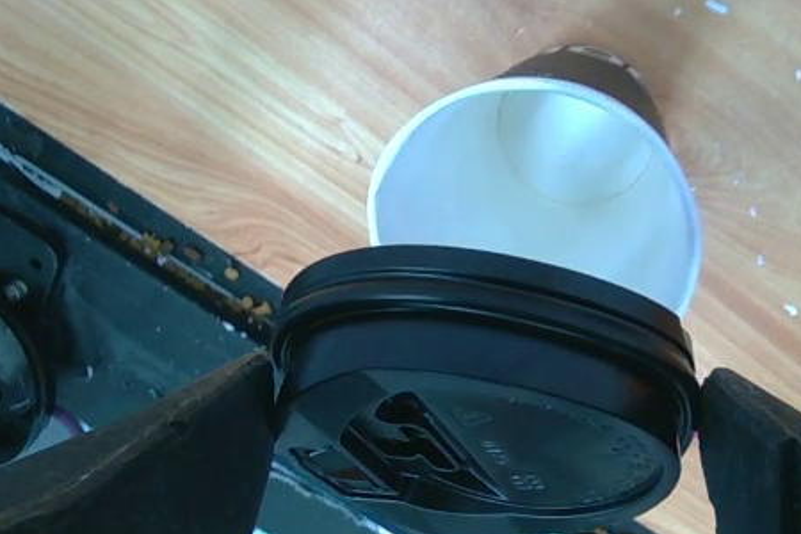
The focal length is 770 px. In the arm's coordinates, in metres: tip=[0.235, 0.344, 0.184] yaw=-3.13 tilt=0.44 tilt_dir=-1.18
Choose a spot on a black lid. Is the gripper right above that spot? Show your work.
Black lid: at (488, 388)
Going straight down, the gripper lands at: (485, 371)
Gap right in the image ≈ 0.008 m
Gap up in the image ≈ 0.016 m (as if seen from straight overhead; perspective puts the point's pixel below the landing spot)
Image right, in the arm's axes = (cos(yaw), sin(yaw)) = (cos(-3.13), sin(-3.13)) = (-1.000, -0.012)
Image up, in the arm's axes = (-sin(yaw), cos(yaw)) = (0.012, -1.000)
Move = gap right · image right + gap up · image up = 0.008 · (-1.000, -0.012) + 0.016 · (0.012, -1.000) = (-0.008, -0.016) m
New position = tip + move = (0.235, 0.344) + (-0.008, -0.016) = (0.227, 0.328) m
Distance to move = √((-0.008)² + (-0.016)²) = 0.018 m
Lined up (within 0.02 m)? 0.018 < 0.02, so yes
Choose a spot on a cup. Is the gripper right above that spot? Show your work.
Cup: at (525, 171)
Going straight down, the gripper lands at: (485, 371)
Gap right in the image ≈ -0.021 m (as if seen from straight overhead; perspective puts the point's pixel right of the landing spot)
Gap up in the image ≈ -0.016 m (as if seen from straight overhead; perspective puts the point's pixel above the landing spot)
Image right, in the arm's axes = (cos(yaw), sin(yaw)) = (cos(-3.13), sin(-3.13)) = (-1.000, -0.012)
Image up, in the arm's axes = (-sin(yaw), cos(yaw)) = (0.012, -1.000)
Move = gap right · image right + gap up · image up = -0.021 · (-1.000, -0.012) + (-0.016) · (0.012, -1.000) = (0.021, 0.016) m
New position = tip + move = (0.235, 0.344) + (0.021, 0.016) = (0.256, 0.360) m
Distance to move = √(0.021² + 0.016²) = 0.026 m
Lined up (within 0.02 m)? 0.026 ≥ 0.02, so no
